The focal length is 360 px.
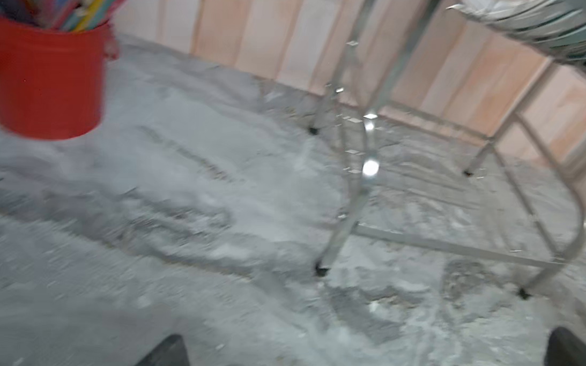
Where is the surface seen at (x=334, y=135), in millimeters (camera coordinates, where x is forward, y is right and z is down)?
(577, 69, -72)

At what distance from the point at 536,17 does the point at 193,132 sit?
399mm

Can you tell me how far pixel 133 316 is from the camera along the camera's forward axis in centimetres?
32.9

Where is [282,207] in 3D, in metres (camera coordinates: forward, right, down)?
(0.447, -0.008, 0.026)

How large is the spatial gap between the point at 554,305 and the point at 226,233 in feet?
1.550

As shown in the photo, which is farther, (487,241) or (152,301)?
(487,241)

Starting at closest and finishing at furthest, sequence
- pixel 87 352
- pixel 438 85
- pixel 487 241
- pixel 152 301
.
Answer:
pixel 87 352, pixel 152 301, pixel 487 241, pixel 438 85

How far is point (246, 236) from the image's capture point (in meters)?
0.405

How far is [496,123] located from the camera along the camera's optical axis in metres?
0.738

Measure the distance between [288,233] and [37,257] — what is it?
211 millimetres

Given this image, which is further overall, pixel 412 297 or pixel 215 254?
pixel 412 297

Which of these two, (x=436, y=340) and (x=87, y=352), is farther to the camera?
(x=436, y=340)

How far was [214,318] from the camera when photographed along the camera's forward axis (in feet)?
1.129

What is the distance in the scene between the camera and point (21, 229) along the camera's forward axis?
1.144 feet

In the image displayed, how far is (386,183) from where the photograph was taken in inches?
21.41

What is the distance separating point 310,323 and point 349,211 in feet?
0.353

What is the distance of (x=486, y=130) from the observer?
0.750 m

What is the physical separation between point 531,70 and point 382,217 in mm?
483

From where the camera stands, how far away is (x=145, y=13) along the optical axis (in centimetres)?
57.9

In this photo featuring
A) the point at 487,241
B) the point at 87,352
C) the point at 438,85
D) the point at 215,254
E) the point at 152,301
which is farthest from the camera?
the point at 438,85

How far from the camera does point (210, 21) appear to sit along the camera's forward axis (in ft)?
1.926

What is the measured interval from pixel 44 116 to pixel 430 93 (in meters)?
0.597

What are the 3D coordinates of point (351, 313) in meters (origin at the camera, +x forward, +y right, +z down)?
(0.382, 0.064, 0.125)
